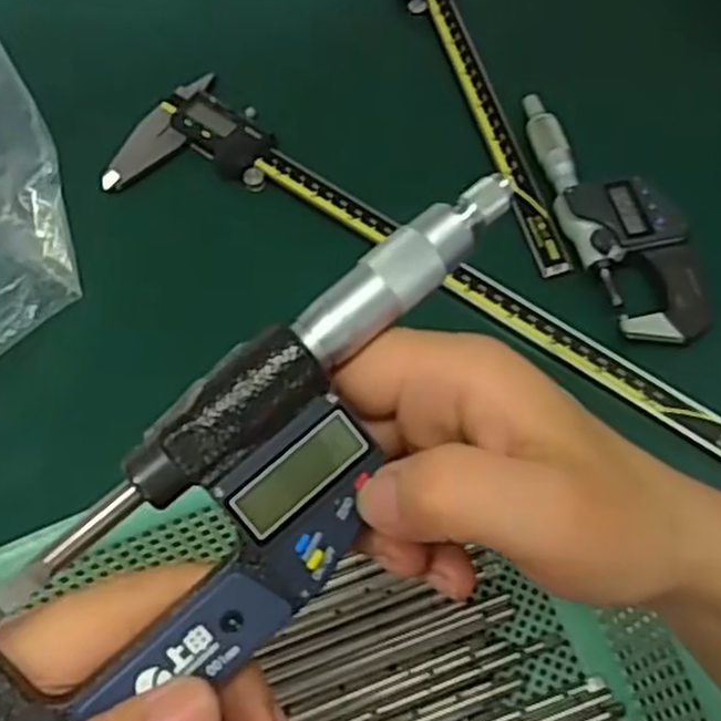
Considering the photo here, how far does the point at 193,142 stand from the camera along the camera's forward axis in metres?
0.470

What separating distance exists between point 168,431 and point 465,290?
254 millimetres

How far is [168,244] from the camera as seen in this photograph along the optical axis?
459 millimetres

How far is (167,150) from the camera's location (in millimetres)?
474

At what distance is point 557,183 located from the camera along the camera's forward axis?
0.436 metres

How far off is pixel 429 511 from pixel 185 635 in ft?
0.215

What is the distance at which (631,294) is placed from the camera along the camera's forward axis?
41.8cm

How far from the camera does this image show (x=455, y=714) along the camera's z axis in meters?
0.337

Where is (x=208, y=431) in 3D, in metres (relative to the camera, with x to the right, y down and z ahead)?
(-0.035, 0.016, 0.193)

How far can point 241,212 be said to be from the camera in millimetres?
462

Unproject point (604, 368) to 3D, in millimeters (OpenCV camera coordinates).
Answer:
(117, 3, 396)

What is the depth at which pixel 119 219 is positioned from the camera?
0.462m

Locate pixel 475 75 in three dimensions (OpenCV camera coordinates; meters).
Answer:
(0.068, -0.168, 0.480)

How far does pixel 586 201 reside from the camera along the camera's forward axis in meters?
0.413
